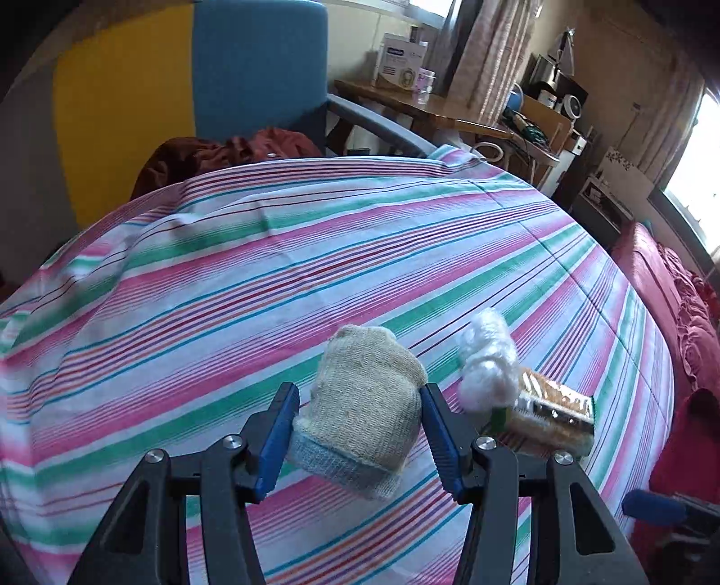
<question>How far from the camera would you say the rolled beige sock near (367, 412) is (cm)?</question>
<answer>Looks like 9.9cm.</answer>
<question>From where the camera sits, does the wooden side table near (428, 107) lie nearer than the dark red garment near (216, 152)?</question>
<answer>no</answer>
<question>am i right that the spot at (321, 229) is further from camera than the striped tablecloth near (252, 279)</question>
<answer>yes</answer>
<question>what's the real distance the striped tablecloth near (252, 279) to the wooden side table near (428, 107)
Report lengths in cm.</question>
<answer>Looks like 80.9cm.</answer>
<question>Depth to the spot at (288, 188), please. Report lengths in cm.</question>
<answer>I'd say 25.0cm.</answer>
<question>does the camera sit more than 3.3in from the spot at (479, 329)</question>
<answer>yes</answer>
